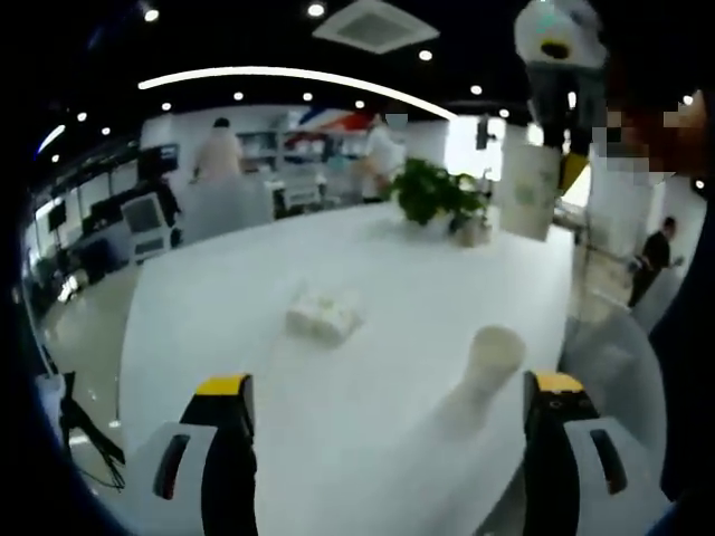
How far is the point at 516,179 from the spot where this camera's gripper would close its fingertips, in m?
0.19

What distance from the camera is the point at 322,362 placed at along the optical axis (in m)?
0.35

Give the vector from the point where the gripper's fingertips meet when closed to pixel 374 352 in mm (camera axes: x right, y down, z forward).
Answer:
(-8, 76, 251)

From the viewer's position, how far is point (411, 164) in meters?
0.86

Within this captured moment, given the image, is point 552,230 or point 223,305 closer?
point 223,305

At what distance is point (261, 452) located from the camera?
0.646 ft

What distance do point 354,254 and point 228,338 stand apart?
18.31 inches

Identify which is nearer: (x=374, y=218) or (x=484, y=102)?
(x=374, y=218)

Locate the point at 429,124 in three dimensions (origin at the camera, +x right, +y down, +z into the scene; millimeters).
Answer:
(1367, -4253, 5687)

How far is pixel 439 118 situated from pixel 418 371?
693.3 cm

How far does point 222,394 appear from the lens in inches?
3.05

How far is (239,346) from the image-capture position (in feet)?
1.15

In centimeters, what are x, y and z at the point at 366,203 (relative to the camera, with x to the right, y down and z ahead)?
(-10.9, -54.1, 176.4)

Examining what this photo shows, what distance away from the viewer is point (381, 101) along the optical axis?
218.40 inches

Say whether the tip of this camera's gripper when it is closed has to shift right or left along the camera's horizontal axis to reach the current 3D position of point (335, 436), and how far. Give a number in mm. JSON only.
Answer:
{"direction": "left", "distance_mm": 53}

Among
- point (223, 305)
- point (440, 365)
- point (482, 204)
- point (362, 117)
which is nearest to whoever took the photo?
point (440, 365)

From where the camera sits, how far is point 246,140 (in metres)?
3.79

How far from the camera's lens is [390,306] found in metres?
0.50

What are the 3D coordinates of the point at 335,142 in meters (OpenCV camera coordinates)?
(-1.101, -3.198, 5.054)

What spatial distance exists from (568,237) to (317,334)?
1714mm

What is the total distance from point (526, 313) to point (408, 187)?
587 millimetres

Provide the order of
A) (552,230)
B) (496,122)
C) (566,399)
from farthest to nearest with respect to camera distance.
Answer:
(496,122) → (552,230) → (566,399)

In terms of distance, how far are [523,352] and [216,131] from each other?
8.502 feet

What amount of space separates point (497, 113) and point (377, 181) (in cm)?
499.6

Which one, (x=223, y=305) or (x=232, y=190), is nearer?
(x=223, y=305)

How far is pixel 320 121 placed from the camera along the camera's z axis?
4.79 meters

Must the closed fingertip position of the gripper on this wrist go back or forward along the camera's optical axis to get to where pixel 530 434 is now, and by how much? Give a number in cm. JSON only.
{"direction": "back", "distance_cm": 6.2}
